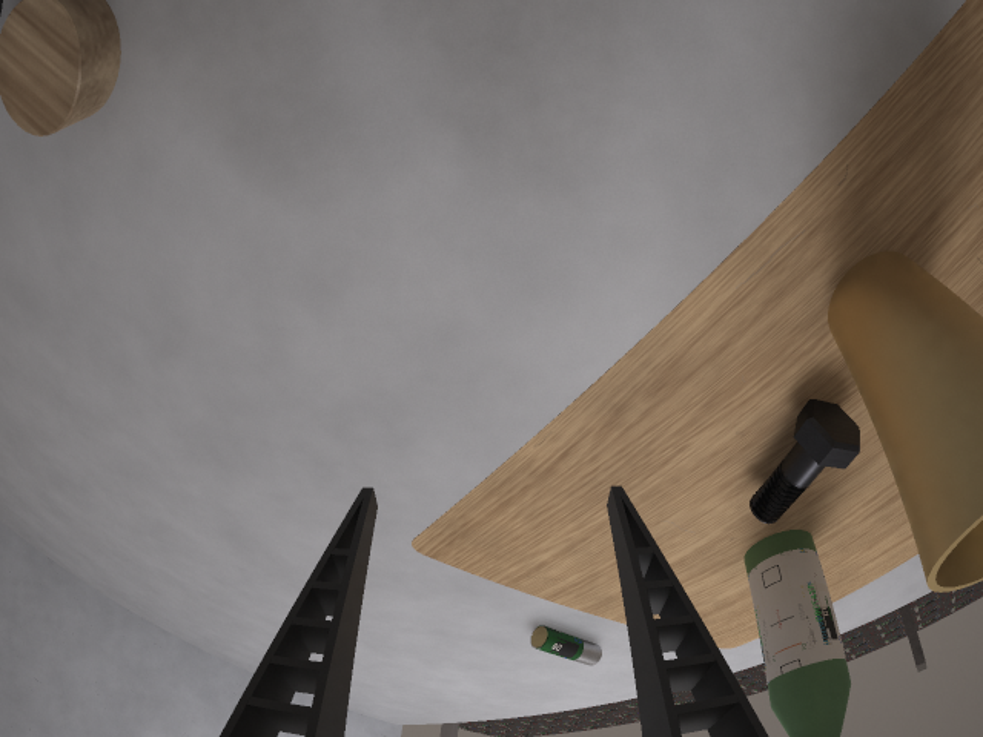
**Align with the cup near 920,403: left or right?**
right

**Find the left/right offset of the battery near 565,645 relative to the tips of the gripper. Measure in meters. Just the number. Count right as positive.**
0.062

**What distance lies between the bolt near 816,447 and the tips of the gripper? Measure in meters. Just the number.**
0.153

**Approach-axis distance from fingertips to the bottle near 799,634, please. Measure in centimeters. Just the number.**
0.7

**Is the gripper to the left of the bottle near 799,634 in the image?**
Yes.

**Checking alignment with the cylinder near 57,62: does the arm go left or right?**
left

